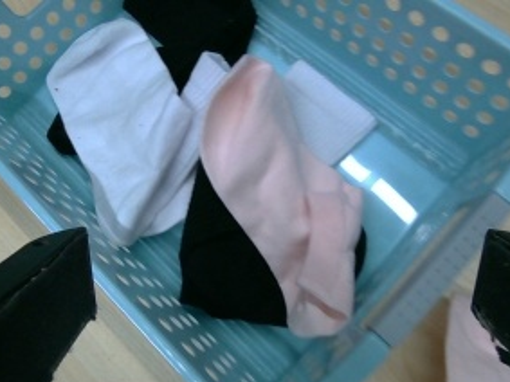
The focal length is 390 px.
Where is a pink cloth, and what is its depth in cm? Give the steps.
Position in the image: (287, 197)
Edge pixels: (227, 78), (351, 308)
Apparent size = sqrt((351 - 227)**2 + (308 - 78)**2) = 261 px
Real size ~ 14.1 cm
Depth = focal length * real size / apparent size = 390 * 14.1 / 261 = 21.1 cm
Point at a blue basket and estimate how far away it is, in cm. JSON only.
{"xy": [476, 105], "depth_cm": 21.4}
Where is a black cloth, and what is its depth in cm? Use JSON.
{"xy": [231, 289], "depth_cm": 22.2}
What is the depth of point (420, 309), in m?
0.155
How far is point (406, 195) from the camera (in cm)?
24.8
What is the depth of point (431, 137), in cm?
25.3
